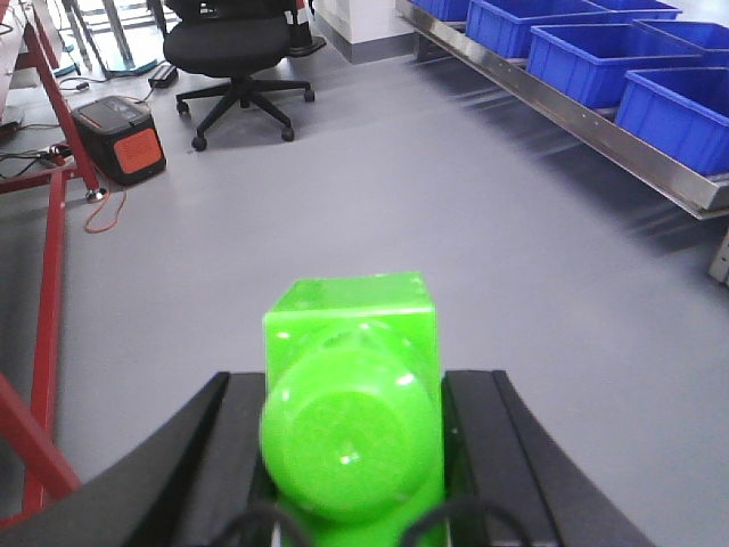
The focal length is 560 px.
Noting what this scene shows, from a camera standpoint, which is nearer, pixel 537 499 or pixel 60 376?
pixel 537 499

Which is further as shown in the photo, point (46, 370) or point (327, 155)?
point (327, 155)

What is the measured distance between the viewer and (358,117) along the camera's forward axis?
2.53 m

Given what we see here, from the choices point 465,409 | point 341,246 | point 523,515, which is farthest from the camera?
point 341,246

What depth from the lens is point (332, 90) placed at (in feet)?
9.04

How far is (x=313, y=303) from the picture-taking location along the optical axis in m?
0.11

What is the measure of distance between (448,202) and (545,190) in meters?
0.35

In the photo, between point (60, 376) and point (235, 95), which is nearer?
point (60, 376)

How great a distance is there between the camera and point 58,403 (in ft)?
4.73

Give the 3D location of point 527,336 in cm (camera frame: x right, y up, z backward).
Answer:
(47.5, -24.3, -153.9)

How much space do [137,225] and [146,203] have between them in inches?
5.33

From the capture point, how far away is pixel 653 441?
129.4 cm

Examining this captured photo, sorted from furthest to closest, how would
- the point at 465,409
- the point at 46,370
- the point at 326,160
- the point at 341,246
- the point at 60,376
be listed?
the point at 326,160 → the point at 341,246 → the point at 60,376 → the point at 46,370 → the point at 465,409

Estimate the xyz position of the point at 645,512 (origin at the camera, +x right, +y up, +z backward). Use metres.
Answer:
(0.606, -0.551, -1.179)

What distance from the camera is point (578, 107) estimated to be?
174.9 cm

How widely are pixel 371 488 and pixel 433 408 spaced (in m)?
0.01

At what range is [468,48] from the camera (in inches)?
88.11

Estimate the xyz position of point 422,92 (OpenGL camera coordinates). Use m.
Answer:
(0.324, 0.736, -2.678)

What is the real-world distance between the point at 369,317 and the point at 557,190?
2.08 metres

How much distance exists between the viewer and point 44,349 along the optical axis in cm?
139.6

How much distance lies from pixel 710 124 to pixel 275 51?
1464 millimetres

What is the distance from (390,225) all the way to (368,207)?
0.13m

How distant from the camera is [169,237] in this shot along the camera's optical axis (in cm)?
194.1
